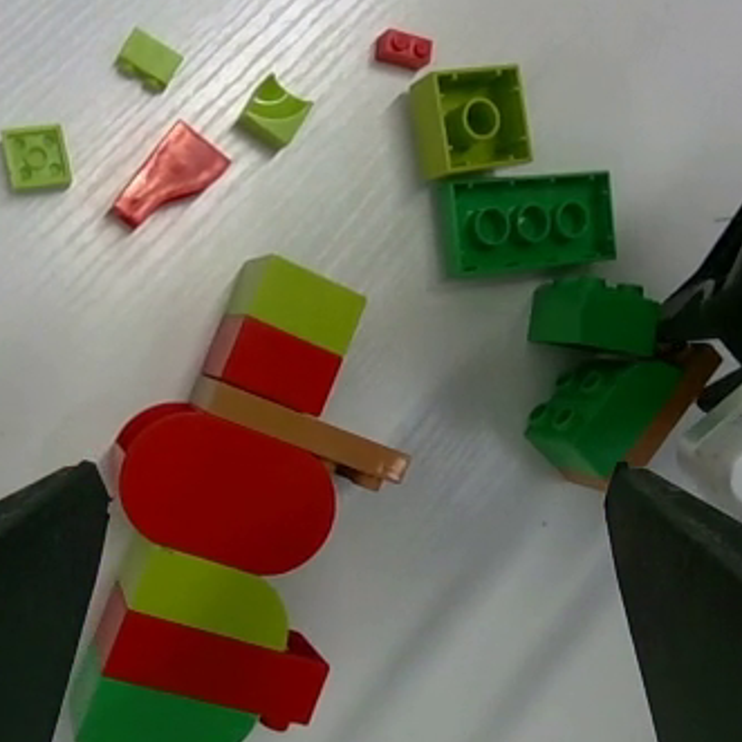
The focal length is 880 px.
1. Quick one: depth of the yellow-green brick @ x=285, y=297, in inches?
approx. 9.8 inches
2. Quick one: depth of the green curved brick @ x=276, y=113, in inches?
approx. 10.7 inches
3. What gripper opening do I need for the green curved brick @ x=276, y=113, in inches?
approx. 0.7 inches
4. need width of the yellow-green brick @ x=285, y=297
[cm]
approx. 1.9 centimetres
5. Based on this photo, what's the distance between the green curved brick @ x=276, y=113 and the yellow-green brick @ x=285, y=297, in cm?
approx. 6.2 centimetres
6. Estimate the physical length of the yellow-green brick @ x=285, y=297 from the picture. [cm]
approx. 3.7 centimetres
